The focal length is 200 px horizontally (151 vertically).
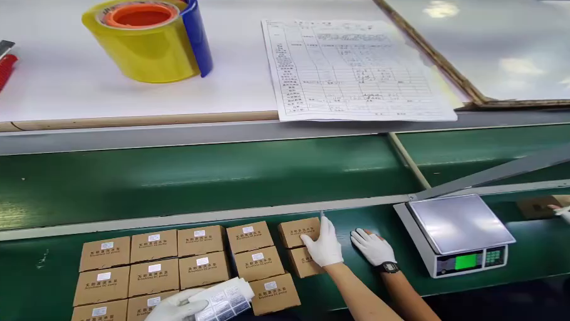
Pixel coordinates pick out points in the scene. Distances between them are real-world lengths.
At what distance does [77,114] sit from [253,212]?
470 millimetres

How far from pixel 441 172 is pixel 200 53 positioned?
106.3 cm

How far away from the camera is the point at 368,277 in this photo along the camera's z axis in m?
0.603

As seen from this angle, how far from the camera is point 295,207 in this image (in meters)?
0.598

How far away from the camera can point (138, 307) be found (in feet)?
1.262

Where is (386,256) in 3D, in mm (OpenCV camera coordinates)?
(334, 422, 626)

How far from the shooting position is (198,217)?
0.538 metres

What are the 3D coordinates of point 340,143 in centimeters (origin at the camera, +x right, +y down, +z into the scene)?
(26.3, -9.7, 101.6)

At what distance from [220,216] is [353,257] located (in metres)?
0.500

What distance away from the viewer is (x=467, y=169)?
3.053 ft

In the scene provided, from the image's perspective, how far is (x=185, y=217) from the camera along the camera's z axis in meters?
0.535

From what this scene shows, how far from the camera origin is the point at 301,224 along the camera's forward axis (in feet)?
1.912

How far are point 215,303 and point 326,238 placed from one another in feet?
1.082

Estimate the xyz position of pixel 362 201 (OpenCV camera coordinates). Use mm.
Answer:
(273, 199, 711)

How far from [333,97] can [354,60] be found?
0.353ft

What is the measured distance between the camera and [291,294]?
1.471 ft

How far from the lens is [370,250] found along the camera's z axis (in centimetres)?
63.2
